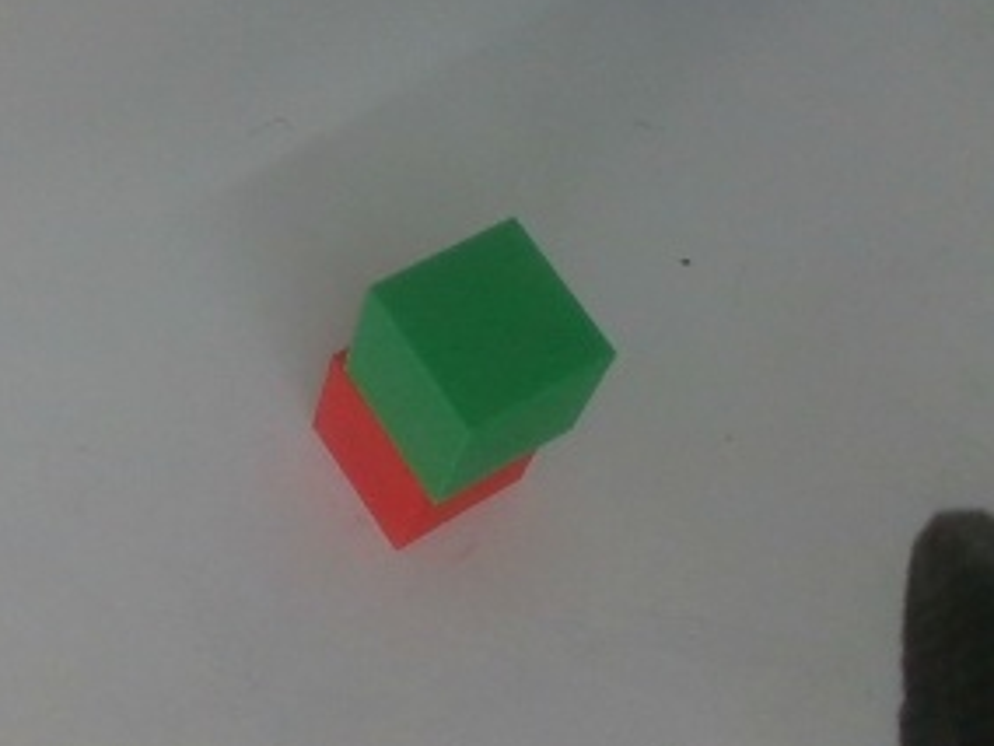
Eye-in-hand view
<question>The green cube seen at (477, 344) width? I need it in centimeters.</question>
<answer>~6.9 cm</answer>
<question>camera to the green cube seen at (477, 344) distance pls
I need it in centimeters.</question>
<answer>~42.9 cm</answer>
